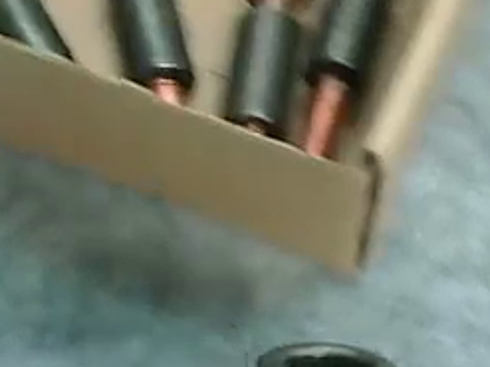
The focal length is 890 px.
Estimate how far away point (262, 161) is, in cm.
19.0
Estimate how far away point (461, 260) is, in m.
0.229
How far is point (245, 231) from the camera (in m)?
0.226
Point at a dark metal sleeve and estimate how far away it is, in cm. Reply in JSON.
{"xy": [141, 0], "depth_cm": 23.2}
